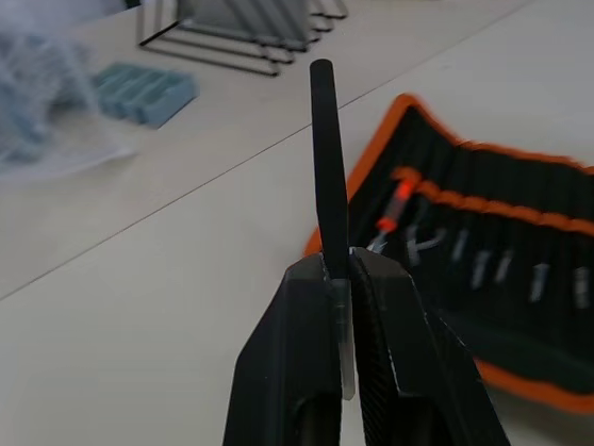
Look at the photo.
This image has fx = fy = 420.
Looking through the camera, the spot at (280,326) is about 7 centimetres away.
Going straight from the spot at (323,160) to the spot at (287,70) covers 36 centimetres.
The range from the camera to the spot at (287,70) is 44 centimetres.
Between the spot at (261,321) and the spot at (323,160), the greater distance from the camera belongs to the spot at (323,160).
